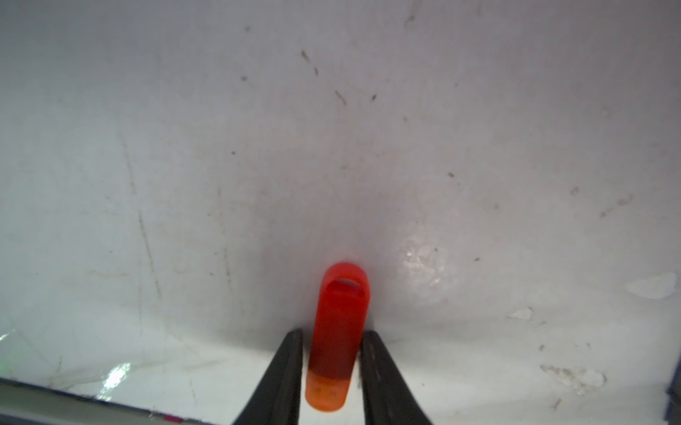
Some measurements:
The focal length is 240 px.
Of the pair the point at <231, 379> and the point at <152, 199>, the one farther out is the point at <231, 379>.
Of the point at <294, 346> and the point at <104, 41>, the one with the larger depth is the point at <294, 346>.
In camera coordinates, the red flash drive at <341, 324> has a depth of three inches.
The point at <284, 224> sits three inches from the camera.
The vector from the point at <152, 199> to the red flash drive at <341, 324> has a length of three inches.
